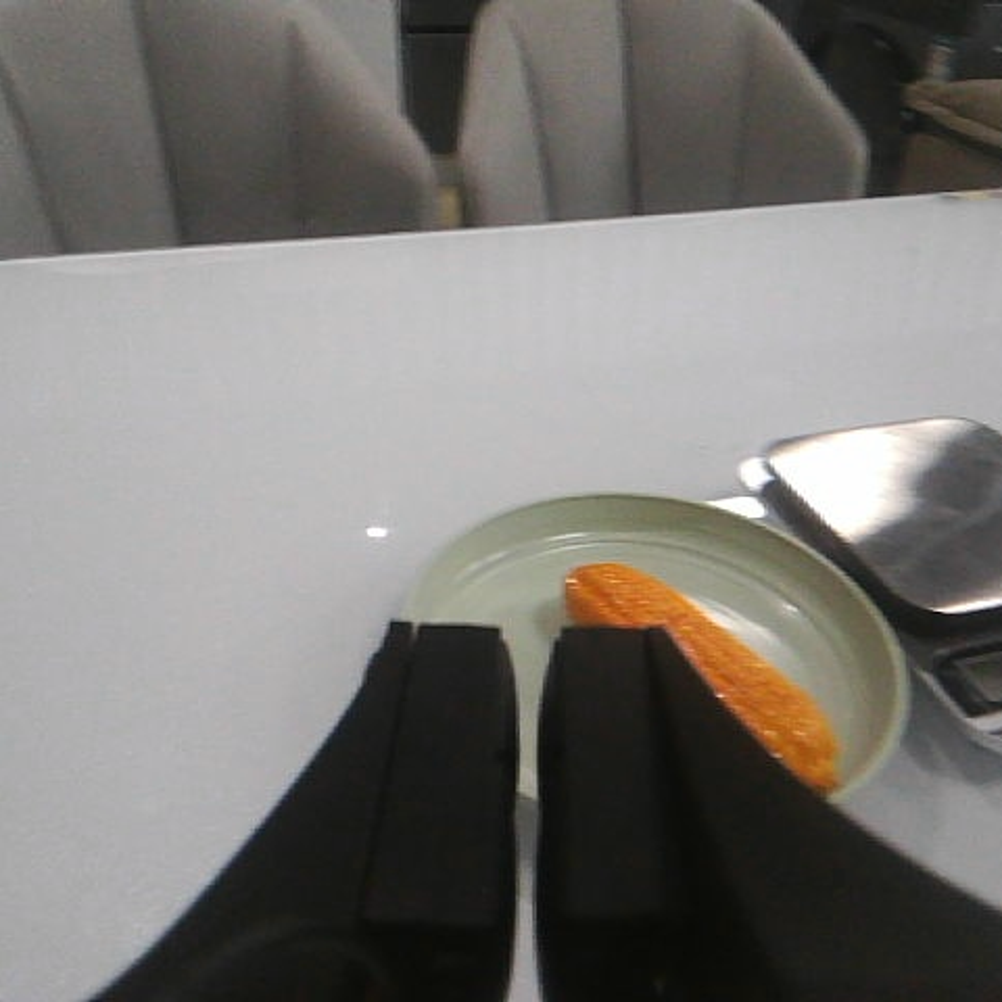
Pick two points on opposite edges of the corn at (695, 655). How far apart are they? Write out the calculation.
Real size ≈ 12.7 cm
Opposite edges: (573, 570), (836, 752)
Size in pixels = √((836 − 573)² + (752 − 570)²) = 320 px
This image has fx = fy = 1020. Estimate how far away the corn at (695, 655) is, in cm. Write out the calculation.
Depth = focal length × real size ÷ size in pixels = 1020 × 12.7 ÷ 320 = 40.5 cm
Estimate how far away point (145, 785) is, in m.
0.38
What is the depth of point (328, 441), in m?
0.59
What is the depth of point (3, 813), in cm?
36.4
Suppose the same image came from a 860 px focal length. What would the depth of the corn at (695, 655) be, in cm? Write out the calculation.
Depth = focal length × real size ÷ size in pixels = 860 × 12.7 ÷ 320 = 34.1 cm
